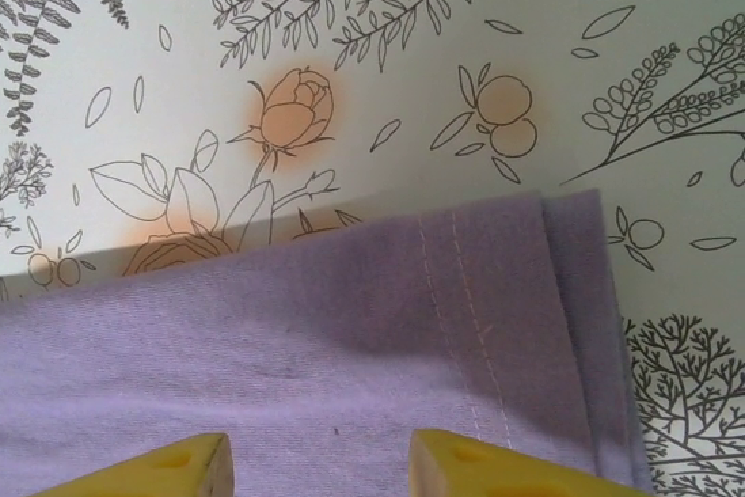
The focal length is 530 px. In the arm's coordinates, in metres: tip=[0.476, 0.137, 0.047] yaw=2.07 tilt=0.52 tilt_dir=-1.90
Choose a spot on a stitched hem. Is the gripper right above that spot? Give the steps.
Stitched hem: at (460, 321)
Going straight down, the gripper lands at: (364, 403)
Gap right in the image: about 0.021 m
Gap up in the image: about 0.019 m
Image right, in the arm's axes = (cos(yaw), sin(yaw)) = (cos(2.07), sin(2.07)) = (-0.479, 0.878)
Image up, in the arm's axes = (-sin(yaw), cos(yaw)) = (-0.878, -0.479)
Move = gap right * image right + gap up * image up = 0.021 * (-0.479, 0.878) + 0.019 * (-0.878, -0.479) = (-0.027, 0.009) m
Target = tip + move = (0.476, 0.137) + (-0.027, 0.009) = (0.449, 0.146) m
Distance to move = sqrt((-0.027)^2 + 0.009^2) = 0.028 m
Lined up (within 0.02 m)? 0.028 >= 0.02, so no
